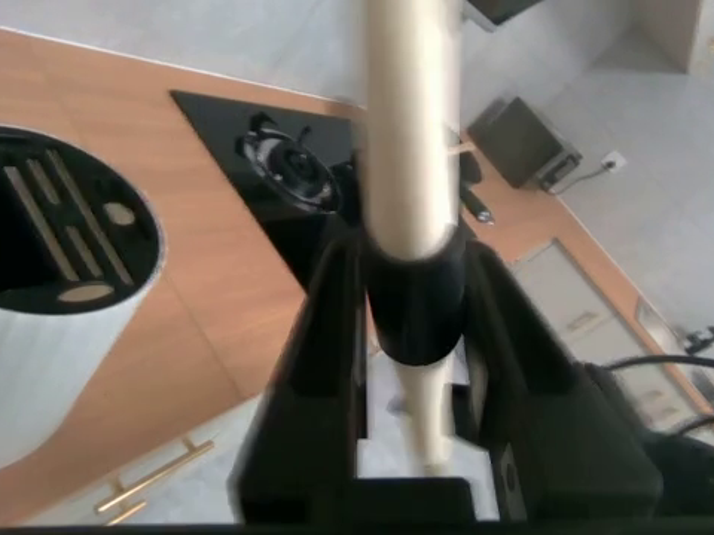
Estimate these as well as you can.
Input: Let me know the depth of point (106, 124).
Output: 65.8 cm
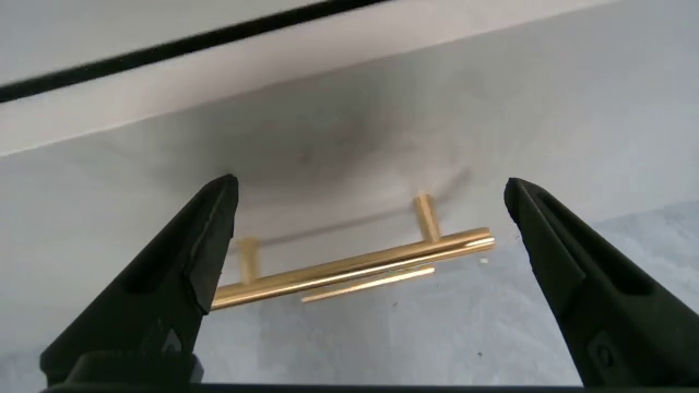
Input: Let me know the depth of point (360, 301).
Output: 60.5 cm
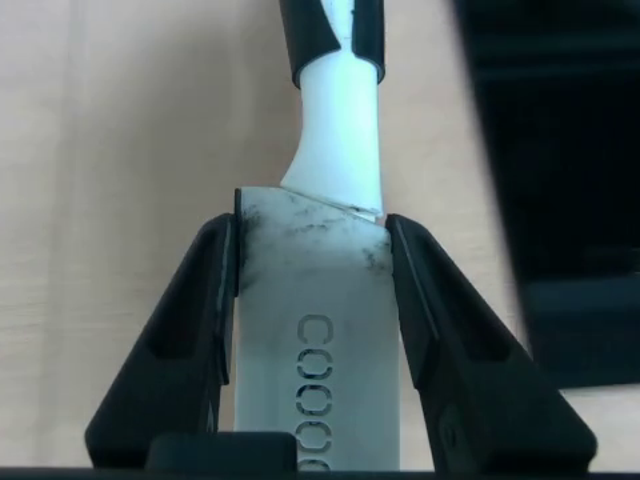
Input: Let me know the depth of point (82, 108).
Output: 23.5 cm
